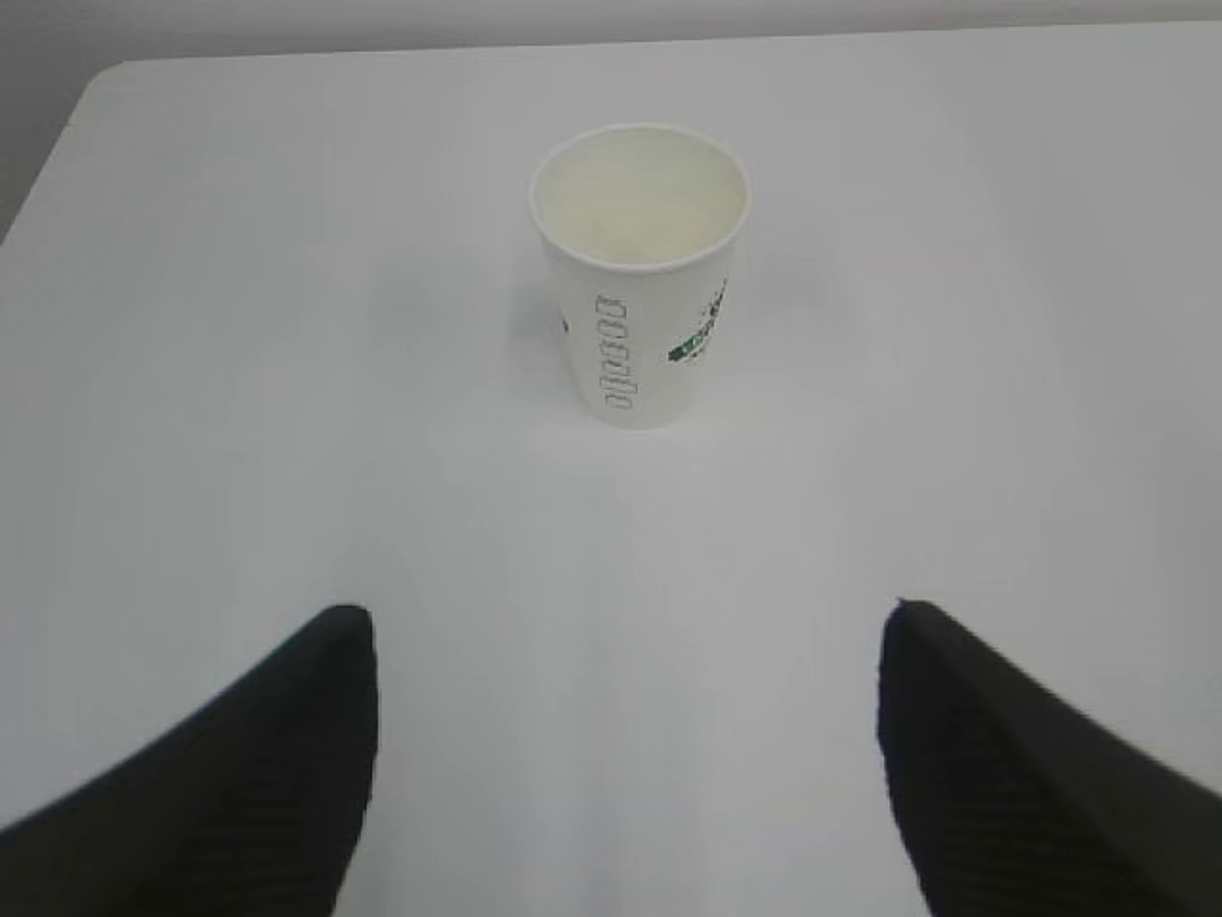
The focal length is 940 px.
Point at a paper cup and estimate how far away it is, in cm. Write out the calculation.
Location: (638, 205)
Edge pixels: (621, 127), (692, 399)
Size in the image = √((692 - 621)² + (399 - 127)²) = 281 px
Real size ≈ 12.6 cm
Distance from the camera = focal length · real size / size in the image = 940 · 12.6 / 281 = 42.1 cm
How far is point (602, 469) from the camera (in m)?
0.43
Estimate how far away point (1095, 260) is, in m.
0.50
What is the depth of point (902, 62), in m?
0.62
